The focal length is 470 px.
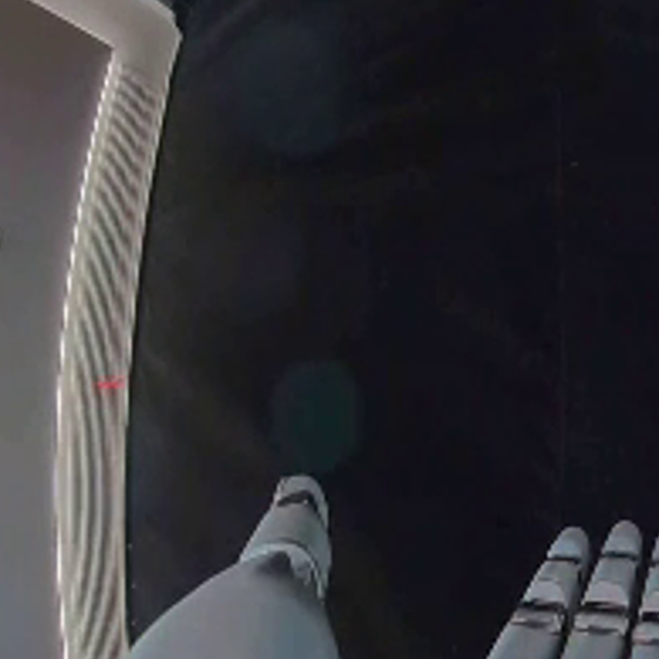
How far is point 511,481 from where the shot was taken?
58.9 centimetres

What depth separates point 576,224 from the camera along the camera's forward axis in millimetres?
579

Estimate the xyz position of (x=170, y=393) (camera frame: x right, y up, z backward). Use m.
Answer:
(-0.411, -0.118, -1.157)

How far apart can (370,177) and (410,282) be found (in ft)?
0.621

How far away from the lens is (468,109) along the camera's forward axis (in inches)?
28.12

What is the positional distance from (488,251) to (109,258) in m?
1.060

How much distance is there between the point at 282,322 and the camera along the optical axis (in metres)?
0.922

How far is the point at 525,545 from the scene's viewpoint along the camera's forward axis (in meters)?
0.563

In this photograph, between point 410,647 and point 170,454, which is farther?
point 170,454

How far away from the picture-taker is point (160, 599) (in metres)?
1.117

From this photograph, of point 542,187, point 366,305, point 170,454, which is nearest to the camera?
point 542,187

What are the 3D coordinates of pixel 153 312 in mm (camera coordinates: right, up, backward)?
(-489, 50, -1255)

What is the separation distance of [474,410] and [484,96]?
415 millimetres

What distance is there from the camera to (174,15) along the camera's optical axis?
4.612ft

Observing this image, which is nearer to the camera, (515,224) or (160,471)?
(515,224)

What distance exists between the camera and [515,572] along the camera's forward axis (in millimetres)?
566

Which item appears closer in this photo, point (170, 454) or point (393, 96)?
point (393, 96)

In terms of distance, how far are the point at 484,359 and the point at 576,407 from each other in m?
0.147

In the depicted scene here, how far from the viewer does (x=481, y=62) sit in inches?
27.95

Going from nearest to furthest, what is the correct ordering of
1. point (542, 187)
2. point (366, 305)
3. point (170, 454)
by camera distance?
point (542, 187) < point (366, 305) < point (170, 454)

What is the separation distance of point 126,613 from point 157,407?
0.522 m

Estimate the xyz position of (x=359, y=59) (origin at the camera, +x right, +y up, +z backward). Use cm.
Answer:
(4.3, 43.8, -88.5)

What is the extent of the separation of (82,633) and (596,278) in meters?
1.455
